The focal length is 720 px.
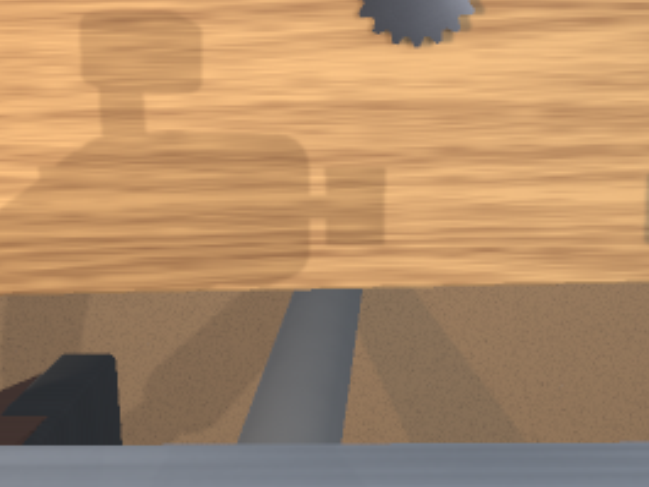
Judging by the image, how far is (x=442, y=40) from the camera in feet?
0.966

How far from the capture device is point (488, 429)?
129.6 centimetres

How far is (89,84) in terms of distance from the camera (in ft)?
1.073

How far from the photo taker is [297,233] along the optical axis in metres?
0.340

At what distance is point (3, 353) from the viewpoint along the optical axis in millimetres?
1341

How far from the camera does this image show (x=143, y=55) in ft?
1.050
